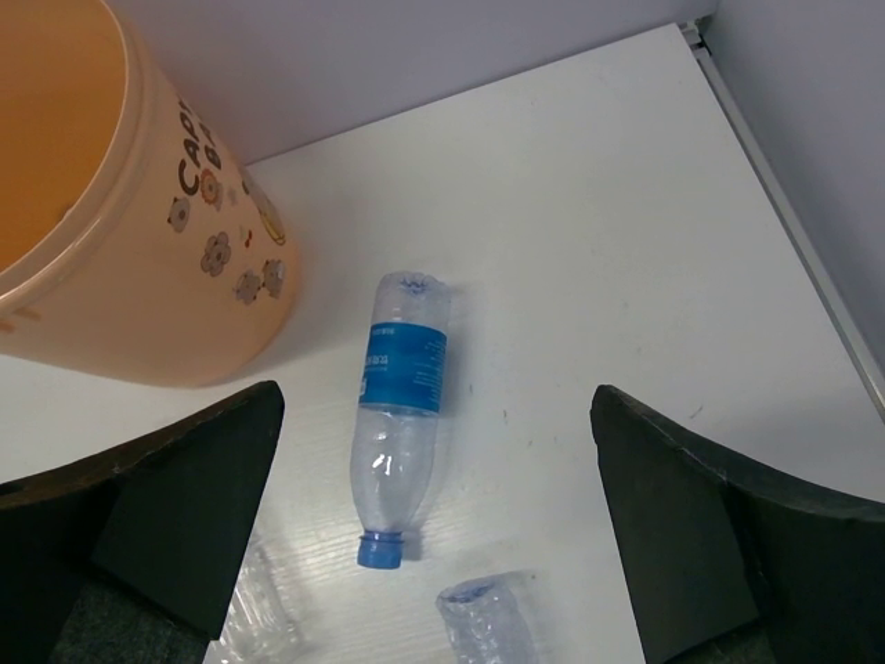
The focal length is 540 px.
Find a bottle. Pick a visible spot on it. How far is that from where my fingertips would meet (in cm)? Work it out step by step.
Where the fingertips would meet: pixel (433, 397), depth ~ 14.9 cm
Bottle: pixel (392, 455), depth ~ 39.7 cm
Forward = object depth - fingertip depth = 39.7 - 14.9 = 24.8 cm
Right of the fingertips ~ -4.0 cm
Down from the fingertips ~ 7.4 cm
Straight-line distance = sqrt(forward**2 + right**2 + down**2) = sqrt(24.8**2 + (-4.0)**2 + 7.4**2) = 26.2 cm
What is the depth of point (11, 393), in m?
0.525
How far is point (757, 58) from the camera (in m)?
0.477
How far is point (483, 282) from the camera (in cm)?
47.2
